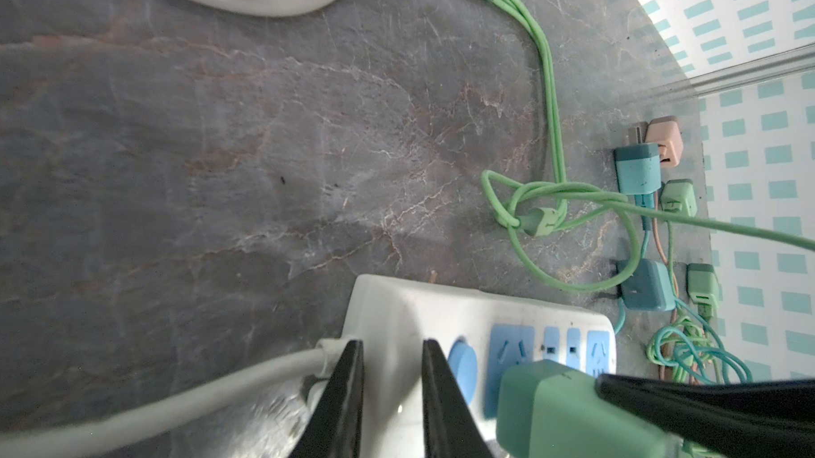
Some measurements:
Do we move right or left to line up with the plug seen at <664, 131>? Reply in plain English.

Right, as far as I can tell.

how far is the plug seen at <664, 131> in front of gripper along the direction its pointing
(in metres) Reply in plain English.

That'd be 0.276 m.

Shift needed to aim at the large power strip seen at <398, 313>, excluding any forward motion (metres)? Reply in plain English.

The offset is 0.004 m to the right and 0.010 m up.

